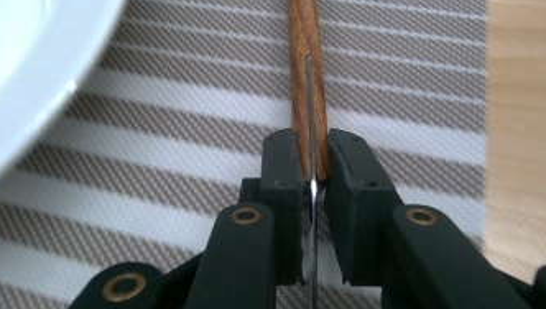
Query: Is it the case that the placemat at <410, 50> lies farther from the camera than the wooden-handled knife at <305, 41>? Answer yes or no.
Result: Yes.
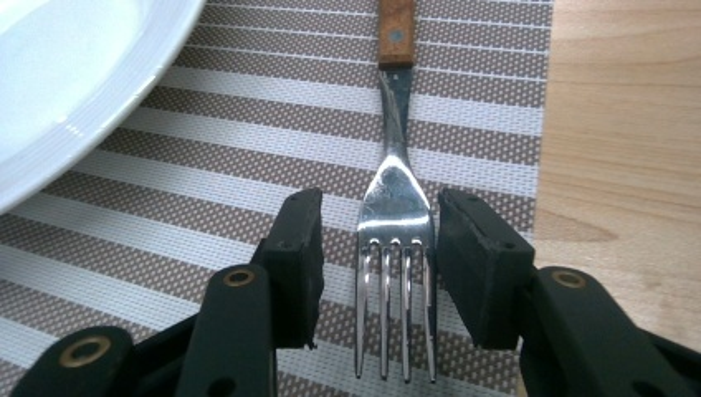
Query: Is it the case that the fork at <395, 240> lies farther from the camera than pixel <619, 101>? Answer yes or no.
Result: No.
